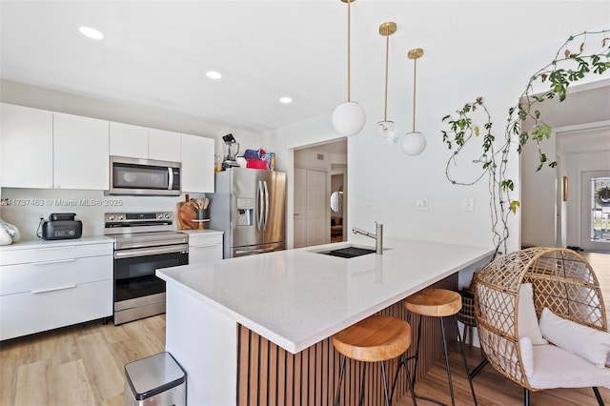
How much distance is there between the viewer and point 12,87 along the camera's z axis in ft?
9.40

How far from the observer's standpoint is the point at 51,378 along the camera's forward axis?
6.84 ft

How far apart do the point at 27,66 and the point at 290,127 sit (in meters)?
2.85

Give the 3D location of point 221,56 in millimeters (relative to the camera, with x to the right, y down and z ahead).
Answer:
(-665, -1167, 2357)

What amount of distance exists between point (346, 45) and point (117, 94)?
2.50 metres

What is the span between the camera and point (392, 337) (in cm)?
124

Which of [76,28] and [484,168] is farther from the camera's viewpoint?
[484,168]

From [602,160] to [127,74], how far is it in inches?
357

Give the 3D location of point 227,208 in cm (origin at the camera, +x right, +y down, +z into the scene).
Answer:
(-101, 7, 383)

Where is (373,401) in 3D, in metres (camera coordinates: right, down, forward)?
(0.39, 1.13, 1.68)

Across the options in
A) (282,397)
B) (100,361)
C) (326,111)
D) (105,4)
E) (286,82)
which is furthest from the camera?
(326,111)

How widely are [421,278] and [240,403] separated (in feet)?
3.15

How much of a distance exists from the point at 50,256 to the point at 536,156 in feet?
21.1

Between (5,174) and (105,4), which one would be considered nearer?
(105,4)

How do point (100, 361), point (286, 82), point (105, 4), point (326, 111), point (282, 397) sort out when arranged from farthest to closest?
1. point (326, 111)
2. point (286, 82)
3. point (100, 361)
4. point (105, 4)
5. point (282, 397)

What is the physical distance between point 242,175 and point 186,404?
2.86 meters

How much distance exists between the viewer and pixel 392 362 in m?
1.82

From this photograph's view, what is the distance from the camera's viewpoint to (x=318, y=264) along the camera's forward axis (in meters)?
1.76

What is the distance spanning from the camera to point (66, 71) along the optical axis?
2.62 meters

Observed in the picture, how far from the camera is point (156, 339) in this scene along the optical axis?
267 cm

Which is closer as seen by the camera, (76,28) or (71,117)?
(76,28)

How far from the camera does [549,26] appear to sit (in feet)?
6.42

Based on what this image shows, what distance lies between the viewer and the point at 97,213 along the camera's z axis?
3.32 m
